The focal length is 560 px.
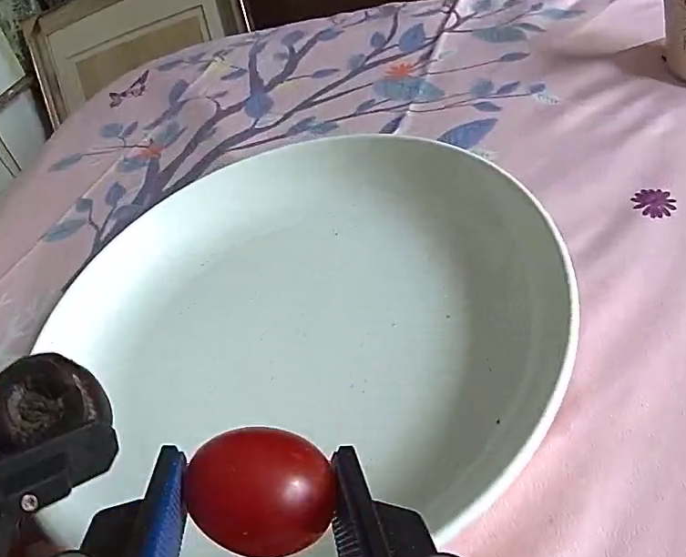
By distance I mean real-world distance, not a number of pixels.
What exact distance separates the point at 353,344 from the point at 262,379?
44mm

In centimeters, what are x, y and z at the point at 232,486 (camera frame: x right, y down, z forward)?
(-2.1, 4.1, 10.3)

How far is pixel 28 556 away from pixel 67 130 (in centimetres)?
52.7

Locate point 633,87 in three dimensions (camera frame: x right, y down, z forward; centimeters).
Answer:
(21.4, -13.9, 35.2)

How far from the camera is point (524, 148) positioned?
332 millimetres

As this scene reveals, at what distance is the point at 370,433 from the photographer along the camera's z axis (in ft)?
0.699

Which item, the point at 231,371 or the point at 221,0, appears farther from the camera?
the point at 221,0

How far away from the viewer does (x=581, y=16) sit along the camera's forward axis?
1.474ft

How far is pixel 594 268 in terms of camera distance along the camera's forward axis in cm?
24.9

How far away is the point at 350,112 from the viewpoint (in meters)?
0.426

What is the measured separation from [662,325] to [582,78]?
235 mm

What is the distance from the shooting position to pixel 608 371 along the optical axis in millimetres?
208

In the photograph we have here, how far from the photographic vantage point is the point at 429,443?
0.201 metres

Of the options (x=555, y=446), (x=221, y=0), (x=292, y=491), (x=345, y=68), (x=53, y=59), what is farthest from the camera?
(x=53, y=59)

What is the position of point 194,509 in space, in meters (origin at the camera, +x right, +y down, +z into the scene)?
(-0.030, 0.047, 0.105)

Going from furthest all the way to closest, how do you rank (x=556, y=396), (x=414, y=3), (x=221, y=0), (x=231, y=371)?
(x=221, y=0) → (x=414, y=3) → (x=231, y=371) → (x=556, y=396)

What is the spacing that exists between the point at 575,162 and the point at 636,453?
0.608 feet

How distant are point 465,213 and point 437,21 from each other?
0.320 meters

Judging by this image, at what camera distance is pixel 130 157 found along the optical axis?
480 millimetres

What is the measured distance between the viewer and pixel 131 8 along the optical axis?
117.1 cm

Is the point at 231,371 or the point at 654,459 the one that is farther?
the point at 231,371

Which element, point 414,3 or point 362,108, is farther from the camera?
point 414,3

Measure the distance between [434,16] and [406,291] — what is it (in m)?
0.366
